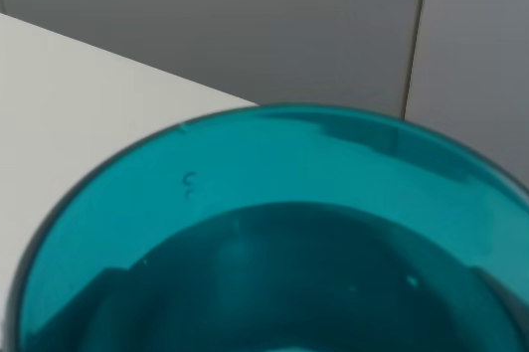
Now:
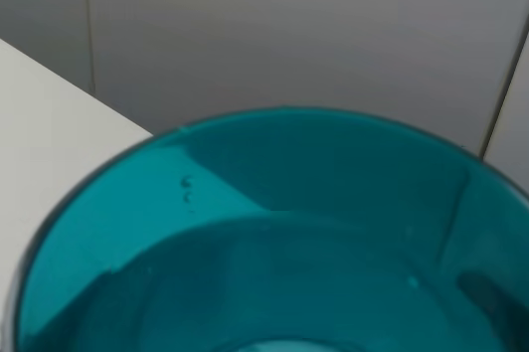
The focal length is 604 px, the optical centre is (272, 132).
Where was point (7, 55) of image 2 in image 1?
out of view
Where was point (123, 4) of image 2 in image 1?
out of view
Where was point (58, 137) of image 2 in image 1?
out of view
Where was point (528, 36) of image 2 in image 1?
out of view
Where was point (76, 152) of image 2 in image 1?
out of view
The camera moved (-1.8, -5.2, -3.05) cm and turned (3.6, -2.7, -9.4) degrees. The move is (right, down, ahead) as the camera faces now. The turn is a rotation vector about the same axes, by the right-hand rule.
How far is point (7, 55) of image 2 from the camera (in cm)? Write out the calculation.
Same point in image 1: out of view, so can't triangulate
Depth by eye ~ 43.8 cm
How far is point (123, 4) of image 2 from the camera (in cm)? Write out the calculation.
Same point in image 1: out of view, so can't triangulate
Depth by eye ~ 52.2 cm
